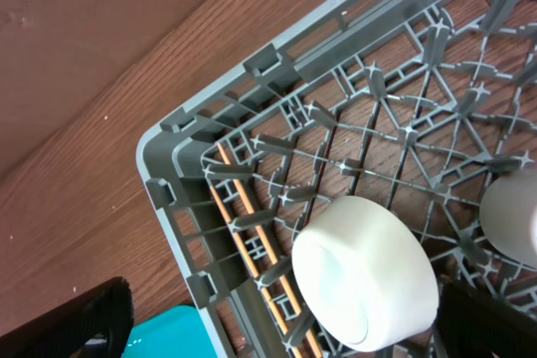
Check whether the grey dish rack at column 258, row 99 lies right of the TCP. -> no
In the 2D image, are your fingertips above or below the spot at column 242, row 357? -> above
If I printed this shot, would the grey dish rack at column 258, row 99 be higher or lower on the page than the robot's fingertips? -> higher
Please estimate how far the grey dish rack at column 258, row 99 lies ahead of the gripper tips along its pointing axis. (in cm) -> about 25.4 cm
